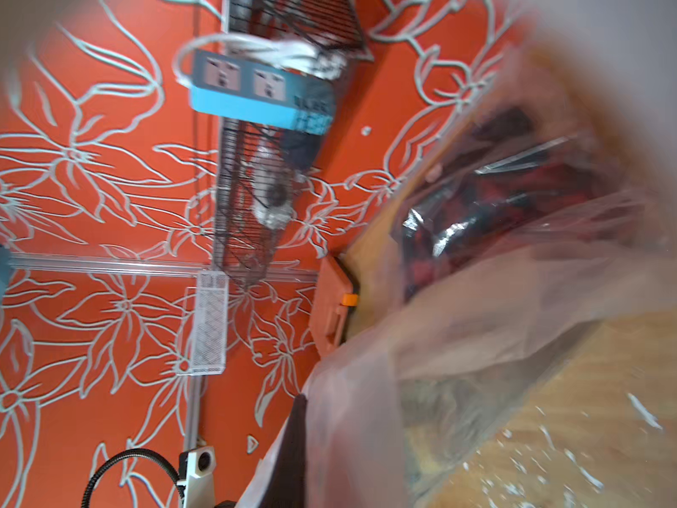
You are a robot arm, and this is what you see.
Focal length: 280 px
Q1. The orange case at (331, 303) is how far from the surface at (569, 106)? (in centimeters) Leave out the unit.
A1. 63.5

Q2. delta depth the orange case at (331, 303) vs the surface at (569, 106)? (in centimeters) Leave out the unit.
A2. 47.6

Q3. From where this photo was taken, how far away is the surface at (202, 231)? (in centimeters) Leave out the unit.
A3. 74.9

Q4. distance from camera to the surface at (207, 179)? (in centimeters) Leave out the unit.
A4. 58.9

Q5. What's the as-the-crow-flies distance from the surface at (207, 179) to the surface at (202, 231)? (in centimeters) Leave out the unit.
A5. 20.5

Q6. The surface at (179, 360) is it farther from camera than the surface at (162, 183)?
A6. yep

